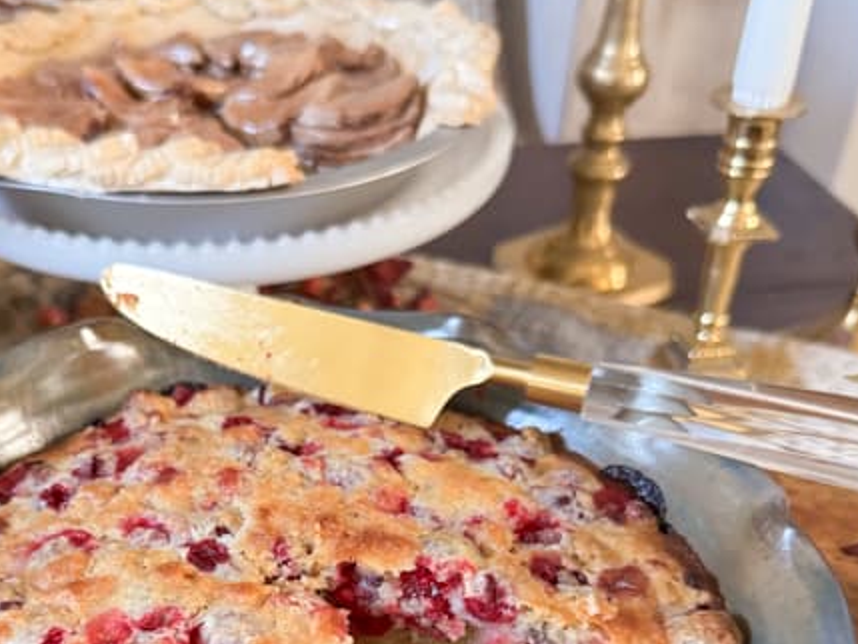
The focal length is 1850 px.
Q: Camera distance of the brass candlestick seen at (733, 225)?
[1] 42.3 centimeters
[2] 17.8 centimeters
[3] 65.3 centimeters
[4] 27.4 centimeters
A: [3] 65.3 centimeters
